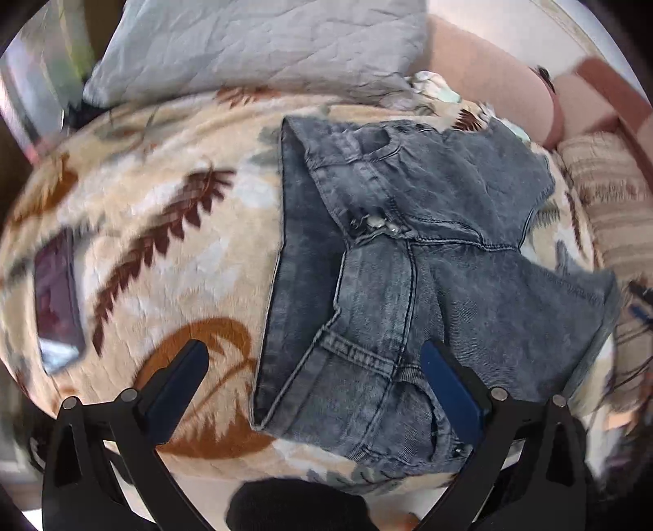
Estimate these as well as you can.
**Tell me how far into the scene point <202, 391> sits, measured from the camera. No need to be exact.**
About 156 millimeters

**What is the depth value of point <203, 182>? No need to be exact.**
About 237 millimeters

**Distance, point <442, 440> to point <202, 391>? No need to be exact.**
About 189 millimeters

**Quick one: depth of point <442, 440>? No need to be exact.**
About 143 millimeters

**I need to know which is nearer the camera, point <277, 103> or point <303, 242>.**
Point <303, 242>

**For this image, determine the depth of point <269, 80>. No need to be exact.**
About 301 millimeters

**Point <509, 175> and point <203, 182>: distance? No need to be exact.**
About 454 millimeters

